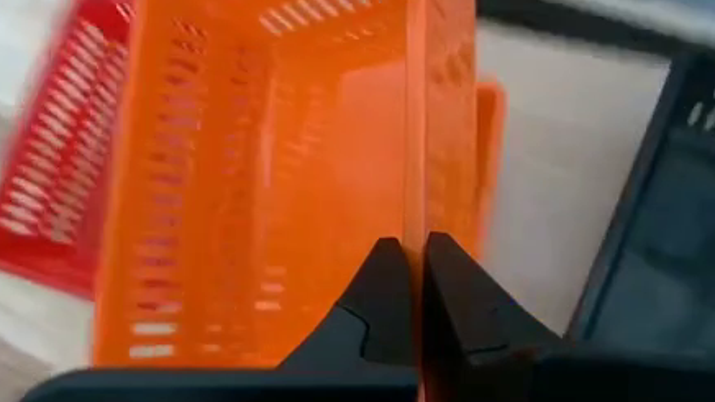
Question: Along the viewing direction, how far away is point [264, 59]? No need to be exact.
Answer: approx. 8 in

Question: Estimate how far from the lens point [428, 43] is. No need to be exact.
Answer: approx. 4 in

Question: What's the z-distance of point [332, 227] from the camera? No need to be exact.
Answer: approx. 7 in

